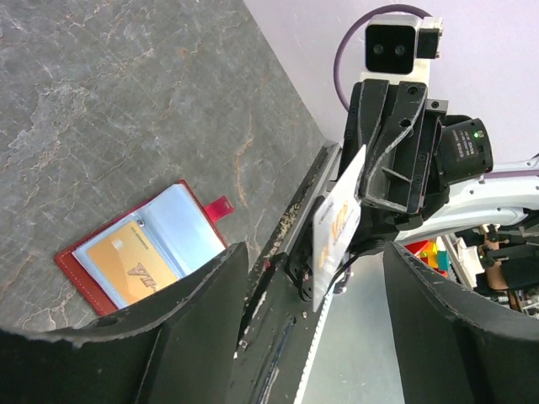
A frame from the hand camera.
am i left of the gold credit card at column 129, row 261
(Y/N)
N
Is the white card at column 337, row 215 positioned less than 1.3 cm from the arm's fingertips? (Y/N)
N
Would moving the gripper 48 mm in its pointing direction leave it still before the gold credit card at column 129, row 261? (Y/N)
Y
